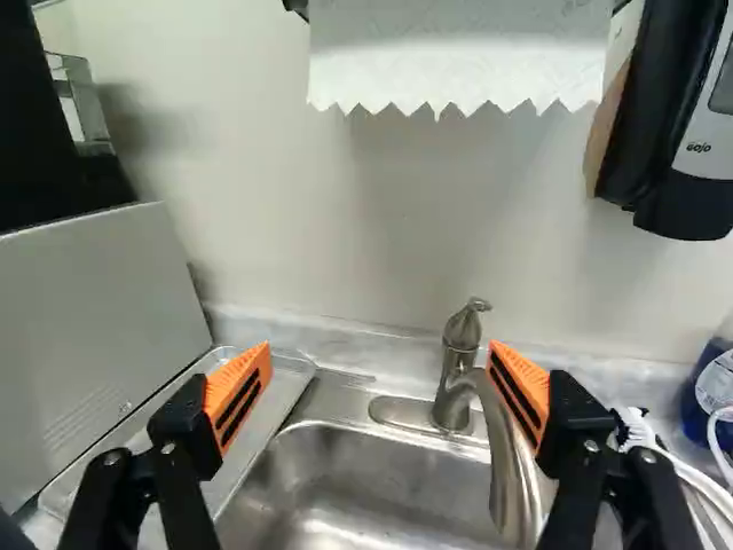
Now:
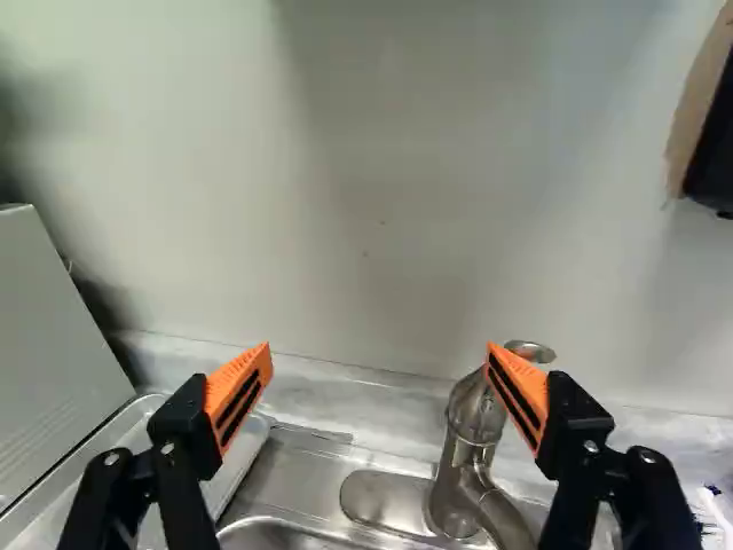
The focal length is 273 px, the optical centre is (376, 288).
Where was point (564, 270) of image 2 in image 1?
[523, 248]
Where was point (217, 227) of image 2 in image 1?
[286, 220]
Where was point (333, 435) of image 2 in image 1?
[362, 377]
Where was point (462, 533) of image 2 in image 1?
[454, 427]
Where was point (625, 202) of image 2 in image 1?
[558, 202]
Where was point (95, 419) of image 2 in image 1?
[189, 360]
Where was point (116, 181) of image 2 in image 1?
[216, 188]
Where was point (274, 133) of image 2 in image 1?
[332, 158]
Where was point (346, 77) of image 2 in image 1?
[381, 125]
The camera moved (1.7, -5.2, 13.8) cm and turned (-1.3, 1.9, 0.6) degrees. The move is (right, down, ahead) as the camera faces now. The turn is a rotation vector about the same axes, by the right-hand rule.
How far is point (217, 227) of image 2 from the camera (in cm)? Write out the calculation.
Same point in image 1: (286, 220)
Lens distortion: small
Without the rotation = (286, 220) rotated by (1.3, -1.9, -0.6) degrees = (275, 214)
Disparity in x = 275 − 217 = 58 px
Pixels from centre = 275 − 376 = -101 px
Depth = (focal length × move right − pixels from centre × move ahead) ÷ disparity = (273 × 1.7 − (-101) × 13.8) ÷ 58 = (464.1 − (-1393.8)) ÷ 58 = 1857.9 ÷ 58 = 32.0 cm
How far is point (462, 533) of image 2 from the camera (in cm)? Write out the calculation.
Same point in image 1: (454, 427)
Lens distortion: small
Without the rotation = (454, 427) rotated by (1.3, -1.9, -0.6) degrees = (445, 417)
Disparity in y = 417 − 533 = -116 px
Pixels from centre = 417 − 288 = 129 px
Depth = (focal length × move down − pixels from centre × move ahead) ÷ disparity = (273 × (-5.2) − 129 × 13.8) ÷ (-116) = (-1419.6 − 1780.2) ÷ (-116) = -3199.8 ÷ (-116) = 27.6 cm
